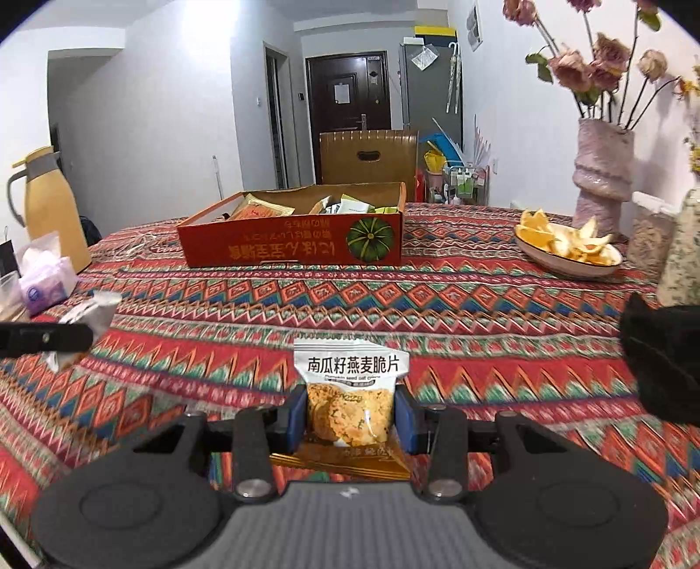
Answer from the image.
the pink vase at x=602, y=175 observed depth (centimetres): 41.1
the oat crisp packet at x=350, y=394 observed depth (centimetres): 12.5
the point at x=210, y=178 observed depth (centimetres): 259.6
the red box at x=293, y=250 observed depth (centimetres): 40.4
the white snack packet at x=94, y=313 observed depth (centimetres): 16.2
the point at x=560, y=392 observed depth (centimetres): 20.2
